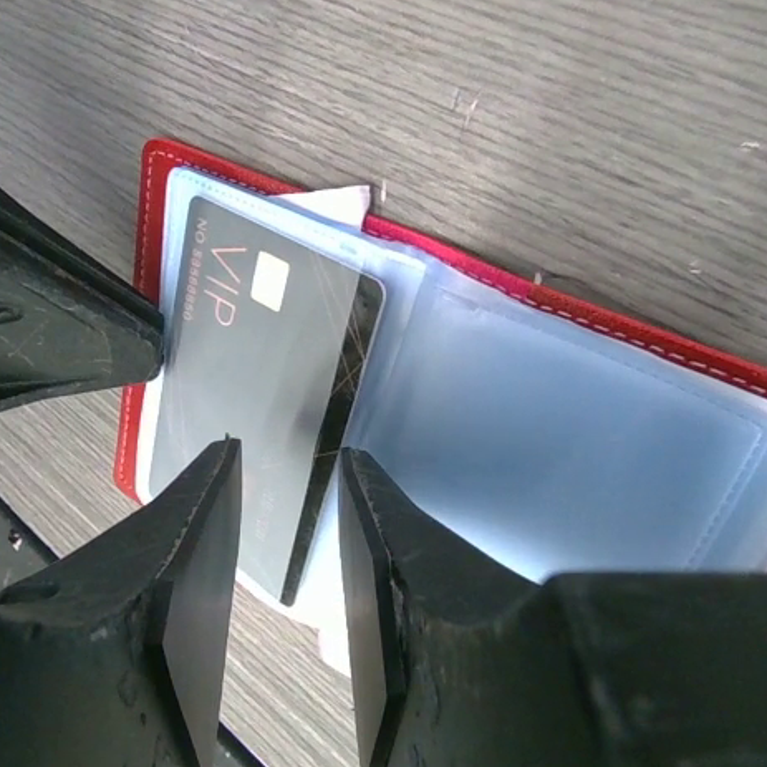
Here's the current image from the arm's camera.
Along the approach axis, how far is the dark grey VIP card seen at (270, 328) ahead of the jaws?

0.027 metres along the approach axis.

